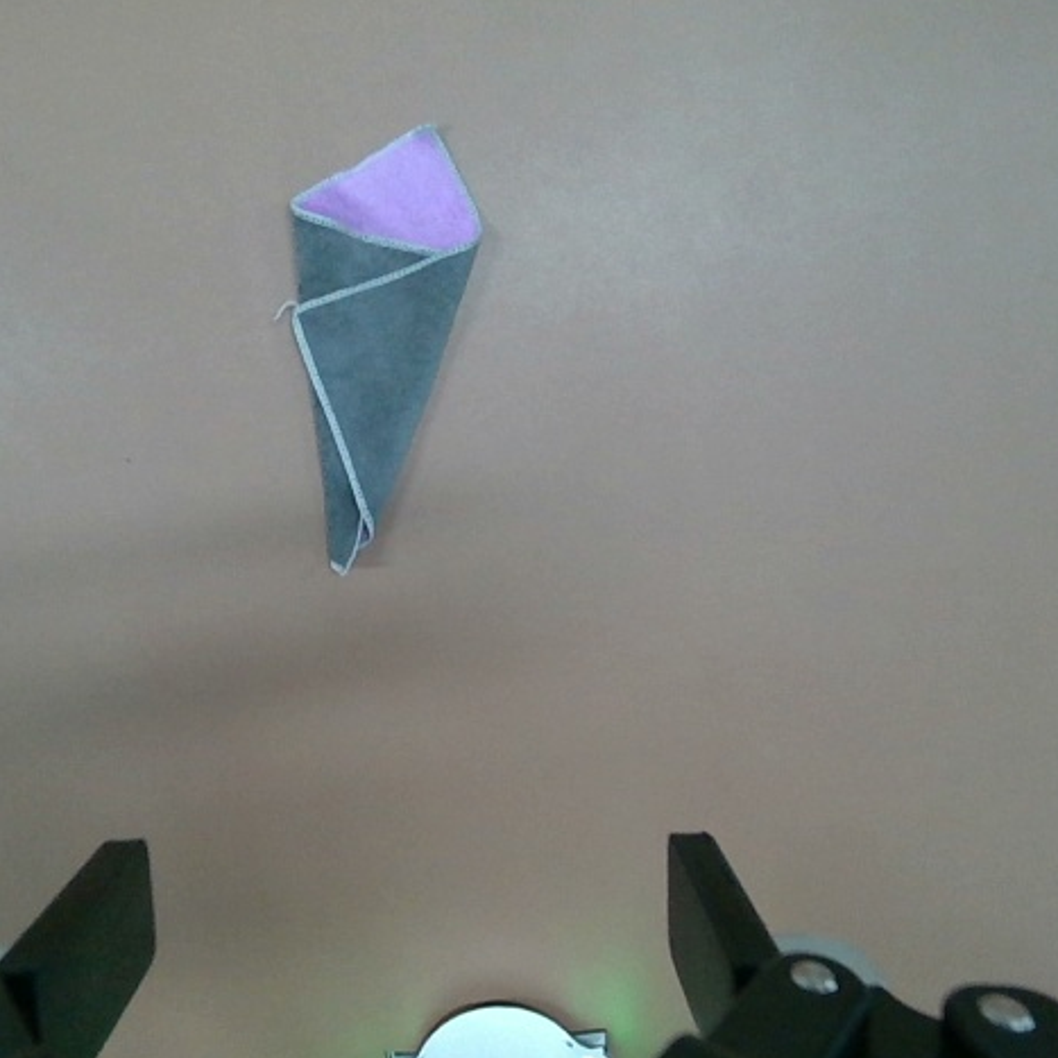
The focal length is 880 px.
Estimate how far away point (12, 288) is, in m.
0.62
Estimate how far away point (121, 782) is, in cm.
69.1
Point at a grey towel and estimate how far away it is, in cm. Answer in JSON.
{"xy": [388, 234], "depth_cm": 60.7}
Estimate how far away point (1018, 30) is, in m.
0.58
